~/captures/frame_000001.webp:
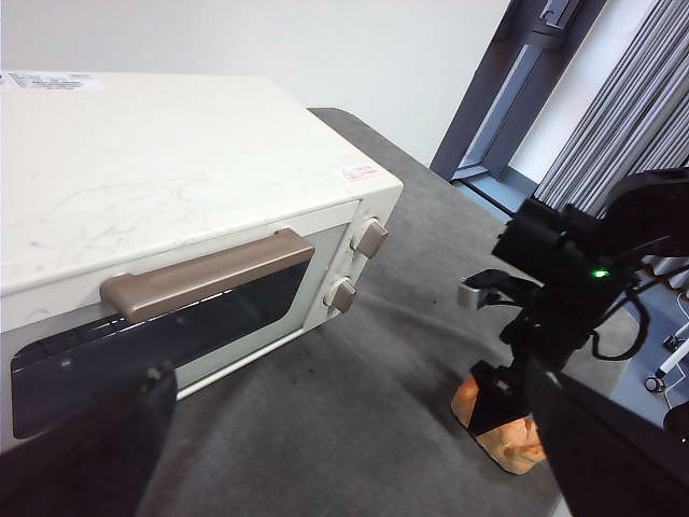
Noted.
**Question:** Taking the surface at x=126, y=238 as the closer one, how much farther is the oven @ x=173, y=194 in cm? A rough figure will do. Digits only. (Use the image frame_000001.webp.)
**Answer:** 4

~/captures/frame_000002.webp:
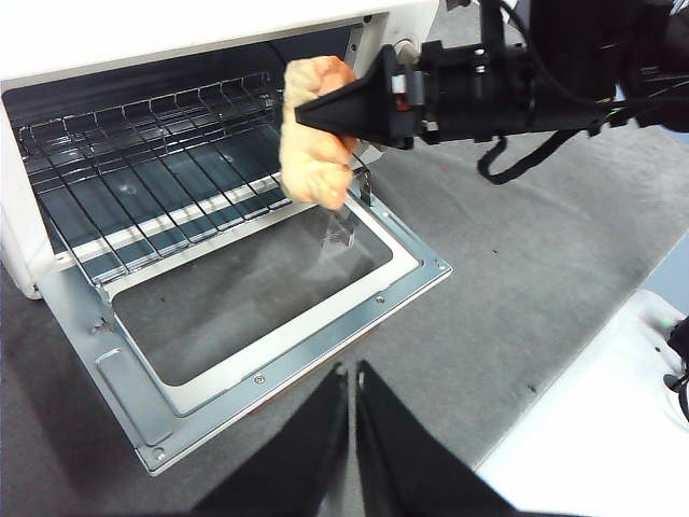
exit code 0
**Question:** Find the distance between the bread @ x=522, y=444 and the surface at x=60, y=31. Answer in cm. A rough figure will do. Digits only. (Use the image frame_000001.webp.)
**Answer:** 73

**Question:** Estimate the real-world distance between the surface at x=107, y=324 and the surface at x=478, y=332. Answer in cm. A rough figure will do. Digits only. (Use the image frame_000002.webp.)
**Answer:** 32

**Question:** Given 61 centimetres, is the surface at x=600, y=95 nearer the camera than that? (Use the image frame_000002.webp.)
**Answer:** Yes.

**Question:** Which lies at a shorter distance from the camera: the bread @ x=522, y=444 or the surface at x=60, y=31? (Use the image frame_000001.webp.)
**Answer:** bread @ x=522, y=444

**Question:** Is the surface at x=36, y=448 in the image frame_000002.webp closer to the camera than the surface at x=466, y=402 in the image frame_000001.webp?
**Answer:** Yes.

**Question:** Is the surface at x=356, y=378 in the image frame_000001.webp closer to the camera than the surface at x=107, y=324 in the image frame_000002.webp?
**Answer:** No.

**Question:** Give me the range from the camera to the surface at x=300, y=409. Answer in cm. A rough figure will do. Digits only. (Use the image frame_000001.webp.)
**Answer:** 47

